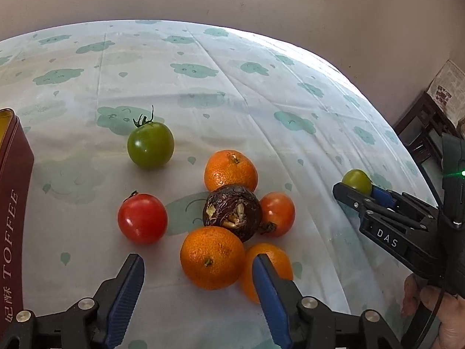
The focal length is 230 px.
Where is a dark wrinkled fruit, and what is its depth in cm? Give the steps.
Location: (232, 208)
Endpoints: (207, 198), (260, 221)
Span in pixels = √((260 − 207)² + (221 − 198)²) = 58 px
Physical span ≈ 3.8 cm
Depth = focal length × physical span ÷ span in pixels = 230 × 3.8 ÷ 58 = 15.1 cm
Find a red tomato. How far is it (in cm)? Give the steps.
Location: (141, 214)
Endpoints: (125, 201), (161, 237)
Span in pixels = √((161 − 125)² + (237 − 201)²) = 51 px
Physical span ≈ 3.1 cm
Depth = focal length × physical span ÷ span in pixels = 230 × 3.1 ÷ 51 = 14.0 cm
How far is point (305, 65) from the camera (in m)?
0.446
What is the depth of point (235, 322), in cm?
13.1
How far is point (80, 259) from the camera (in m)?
0.130
